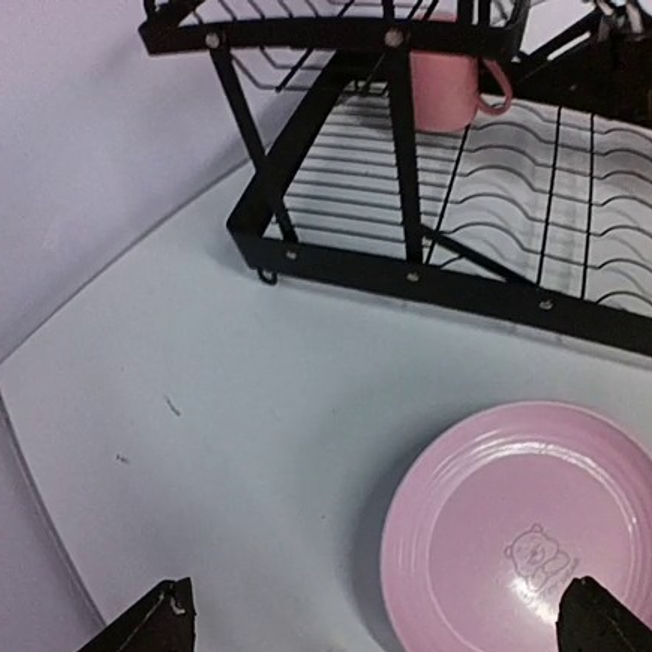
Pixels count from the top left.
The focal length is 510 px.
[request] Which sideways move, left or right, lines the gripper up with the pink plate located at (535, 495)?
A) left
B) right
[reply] B)
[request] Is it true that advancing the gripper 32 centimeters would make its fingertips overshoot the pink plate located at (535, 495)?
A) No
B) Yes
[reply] B)
